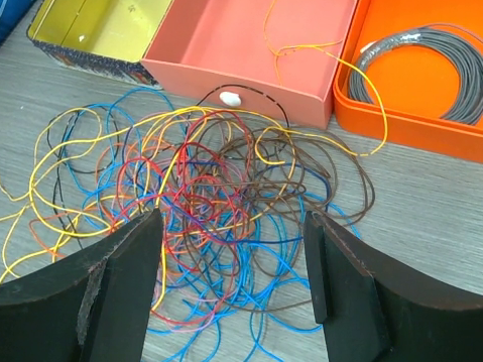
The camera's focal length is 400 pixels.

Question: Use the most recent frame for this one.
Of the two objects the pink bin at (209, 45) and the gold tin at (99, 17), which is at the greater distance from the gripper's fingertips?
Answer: gold tin

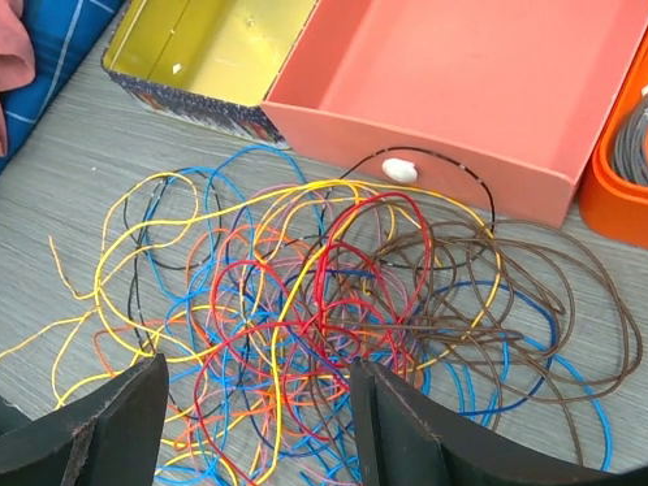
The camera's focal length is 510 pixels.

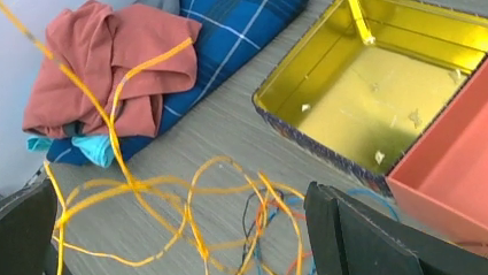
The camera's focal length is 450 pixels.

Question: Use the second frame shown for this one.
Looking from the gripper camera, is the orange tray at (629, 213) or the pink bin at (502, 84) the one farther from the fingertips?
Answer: pink bin

